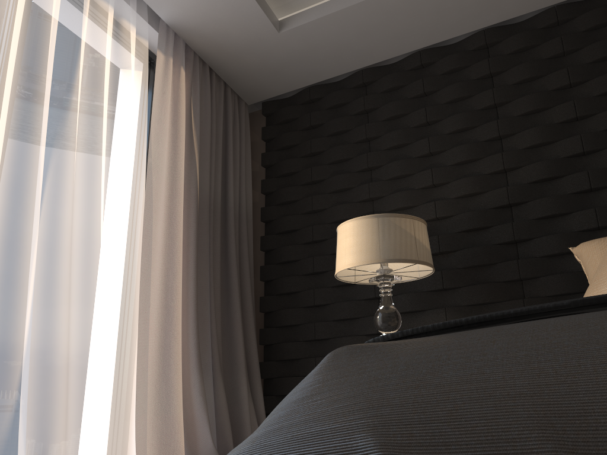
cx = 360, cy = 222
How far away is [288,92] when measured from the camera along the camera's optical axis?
12.3 feet

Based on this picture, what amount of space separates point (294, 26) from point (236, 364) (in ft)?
6.37

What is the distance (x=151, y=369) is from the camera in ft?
7.99

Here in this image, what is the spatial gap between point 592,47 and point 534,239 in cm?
107

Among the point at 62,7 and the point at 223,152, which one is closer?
the point at 62,7

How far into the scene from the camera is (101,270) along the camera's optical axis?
7.33 ft

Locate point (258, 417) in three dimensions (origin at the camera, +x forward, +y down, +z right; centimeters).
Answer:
(298, 112, -58)

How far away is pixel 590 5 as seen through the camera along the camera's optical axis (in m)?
2.86

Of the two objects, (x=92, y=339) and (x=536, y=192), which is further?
(x=536, y=192)

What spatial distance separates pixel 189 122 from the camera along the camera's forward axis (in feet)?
9.73

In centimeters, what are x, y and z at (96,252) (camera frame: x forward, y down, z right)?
(221, 13, -112)

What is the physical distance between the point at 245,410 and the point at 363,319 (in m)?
0.80

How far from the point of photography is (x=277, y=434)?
60cm

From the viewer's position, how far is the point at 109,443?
7.22 feet

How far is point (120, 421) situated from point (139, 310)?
1.59 feet

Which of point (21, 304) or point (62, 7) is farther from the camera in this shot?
point (62, 7)

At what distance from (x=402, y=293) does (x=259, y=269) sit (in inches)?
41.8

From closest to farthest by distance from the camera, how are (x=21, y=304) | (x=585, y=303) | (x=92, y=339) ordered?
1. (x=585, y=303)
2. (x=21, y=304)
3. (x=92, y=339)

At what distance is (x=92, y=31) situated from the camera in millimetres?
2417

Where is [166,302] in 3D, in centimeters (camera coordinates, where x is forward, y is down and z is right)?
(256, 39, -95)

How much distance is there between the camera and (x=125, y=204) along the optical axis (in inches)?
95.8

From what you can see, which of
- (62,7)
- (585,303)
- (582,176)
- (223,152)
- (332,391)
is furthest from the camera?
(223,152)

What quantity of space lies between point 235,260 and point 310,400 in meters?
2.57
